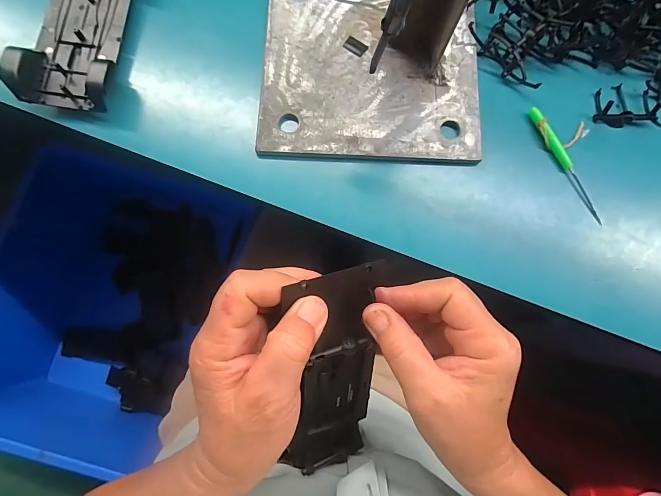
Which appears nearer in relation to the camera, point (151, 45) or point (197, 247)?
point (151, 45)

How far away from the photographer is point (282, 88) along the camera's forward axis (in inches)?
12.32

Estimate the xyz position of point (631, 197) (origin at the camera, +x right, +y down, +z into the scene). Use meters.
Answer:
(0.265, -0.044, 0.304)

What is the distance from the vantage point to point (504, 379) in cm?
19.6

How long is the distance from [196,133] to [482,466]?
0.326 meters

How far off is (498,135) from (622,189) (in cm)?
11.9

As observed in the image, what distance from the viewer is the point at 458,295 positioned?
0.665 feet

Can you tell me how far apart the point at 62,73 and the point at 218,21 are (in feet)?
0.469

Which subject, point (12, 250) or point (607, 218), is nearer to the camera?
point (607, 218)

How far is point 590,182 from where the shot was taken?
0.302m

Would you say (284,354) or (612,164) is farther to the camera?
(612,164)

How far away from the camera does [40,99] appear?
0.296 metres

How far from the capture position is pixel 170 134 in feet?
1.028

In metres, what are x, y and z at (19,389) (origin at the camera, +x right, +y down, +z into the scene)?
(-0.750, 0.340, 0.873)

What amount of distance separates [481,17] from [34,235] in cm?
96.5

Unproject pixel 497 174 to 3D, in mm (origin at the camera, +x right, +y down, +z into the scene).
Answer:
(147, -65, 306)

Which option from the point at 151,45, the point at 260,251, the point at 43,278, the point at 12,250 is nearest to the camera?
the point at 151,45

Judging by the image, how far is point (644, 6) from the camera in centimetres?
29.7

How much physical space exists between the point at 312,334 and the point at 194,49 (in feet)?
0.959

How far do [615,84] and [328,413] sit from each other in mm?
387

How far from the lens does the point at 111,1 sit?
1.049 ft

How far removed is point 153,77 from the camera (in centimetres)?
32.0

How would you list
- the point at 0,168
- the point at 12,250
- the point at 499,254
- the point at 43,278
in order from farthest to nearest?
the point at 0,168, the point at 43,278, the point at 12,250, the point at 499,254
